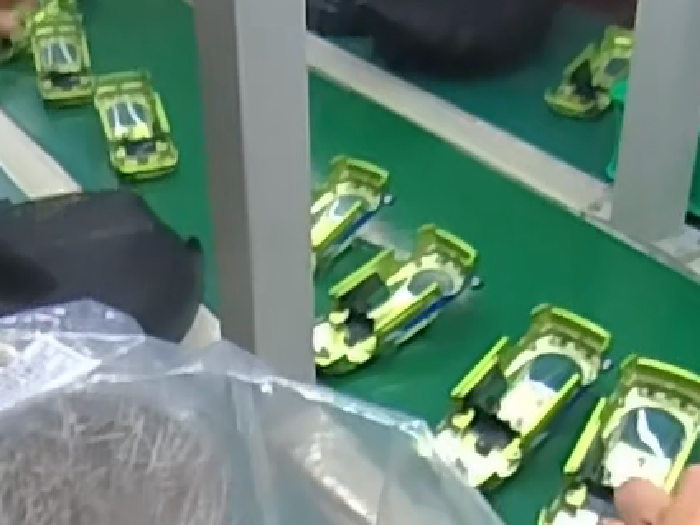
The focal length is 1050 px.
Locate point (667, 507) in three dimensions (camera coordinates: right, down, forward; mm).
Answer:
(132, 102, 442)

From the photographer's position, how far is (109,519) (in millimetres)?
514

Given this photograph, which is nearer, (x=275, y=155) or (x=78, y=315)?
(x=275, y=155)

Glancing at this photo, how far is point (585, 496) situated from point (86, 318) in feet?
0.95

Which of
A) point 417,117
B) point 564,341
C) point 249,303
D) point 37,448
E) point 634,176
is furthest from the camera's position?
point 417,117

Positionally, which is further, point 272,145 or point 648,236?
point 648,236

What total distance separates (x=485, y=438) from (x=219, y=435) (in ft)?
0.51

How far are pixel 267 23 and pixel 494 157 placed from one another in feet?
1.51

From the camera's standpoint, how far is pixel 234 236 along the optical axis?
541 mm

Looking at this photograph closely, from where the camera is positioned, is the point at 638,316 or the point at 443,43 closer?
the point at 638,316

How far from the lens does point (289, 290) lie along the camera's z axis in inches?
22.16

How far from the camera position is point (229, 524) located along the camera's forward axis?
526 millimetres

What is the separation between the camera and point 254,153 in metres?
0.52

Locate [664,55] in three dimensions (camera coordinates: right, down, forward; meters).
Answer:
(0.214, -0.141, 0.711)

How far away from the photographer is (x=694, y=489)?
0.45m

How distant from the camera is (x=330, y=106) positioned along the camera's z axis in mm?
1114

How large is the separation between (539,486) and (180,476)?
18.9 cm

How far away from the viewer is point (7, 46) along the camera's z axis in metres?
1.14

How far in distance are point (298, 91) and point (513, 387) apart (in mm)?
231

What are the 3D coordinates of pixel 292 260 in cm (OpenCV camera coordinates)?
(-3.1, -0.1, 56.2)

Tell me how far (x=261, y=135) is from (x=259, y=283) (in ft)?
0.28

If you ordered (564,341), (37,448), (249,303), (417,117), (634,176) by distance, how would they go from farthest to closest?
(417,117)
(634,176)
(564,341)
(249,303)
(37,448)

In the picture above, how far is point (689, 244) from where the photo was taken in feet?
2.54
